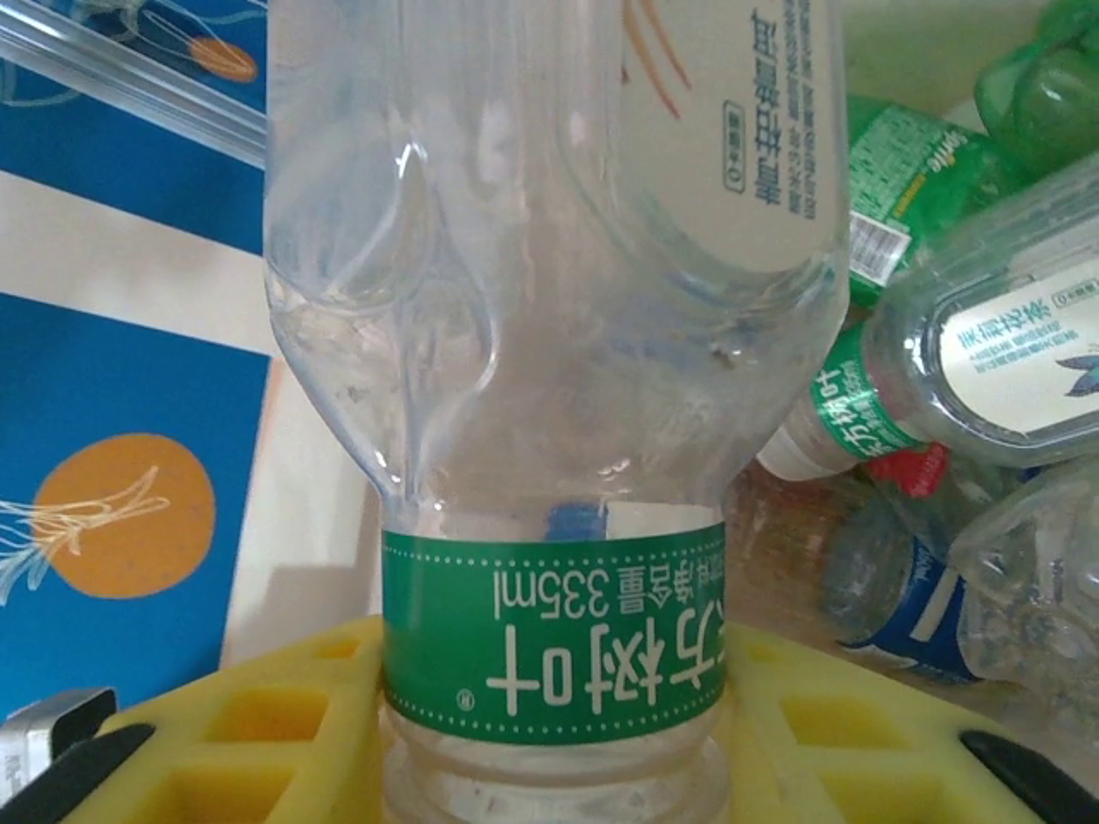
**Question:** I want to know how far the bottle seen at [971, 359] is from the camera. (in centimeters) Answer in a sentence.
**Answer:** The bottle seen at [971, 359] lies at roughly 15.0 centimetres from the camera.

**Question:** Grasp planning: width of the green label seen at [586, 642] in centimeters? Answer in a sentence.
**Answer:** The physical width of the green label seen at [586, 642] comes out to 1.9 centimetres.

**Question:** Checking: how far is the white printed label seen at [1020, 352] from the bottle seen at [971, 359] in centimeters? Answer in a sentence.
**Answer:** The distance from the white printed label seen at [1020, 352] to the bottle seen at [971, 359] is 1.0 centimetres.

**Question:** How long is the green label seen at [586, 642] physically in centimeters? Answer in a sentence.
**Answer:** The estimate for the length of the green label seen at [586, 642] is 3.7 centimetres.

